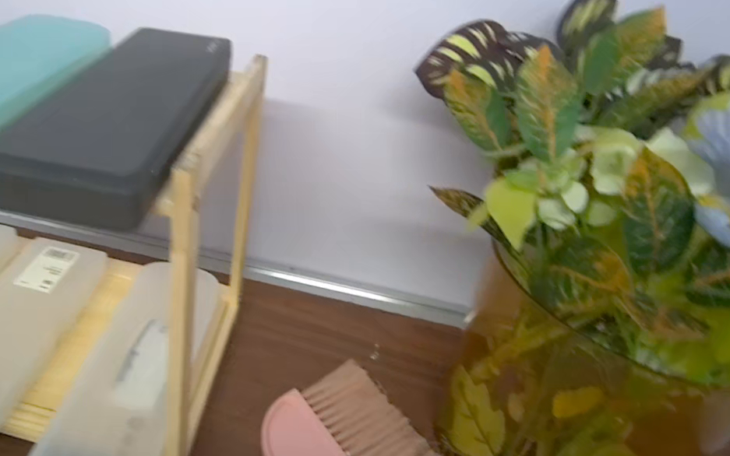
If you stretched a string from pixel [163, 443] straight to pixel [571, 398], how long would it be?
24.9cm
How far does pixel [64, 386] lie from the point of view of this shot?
36.9cm
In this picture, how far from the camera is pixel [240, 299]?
53.8cm
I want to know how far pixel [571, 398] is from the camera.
34.9cm
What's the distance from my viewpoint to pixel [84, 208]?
19.1cm
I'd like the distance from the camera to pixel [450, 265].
57.0cm
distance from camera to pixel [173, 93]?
26.1cm
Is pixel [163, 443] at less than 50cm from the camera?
Yes
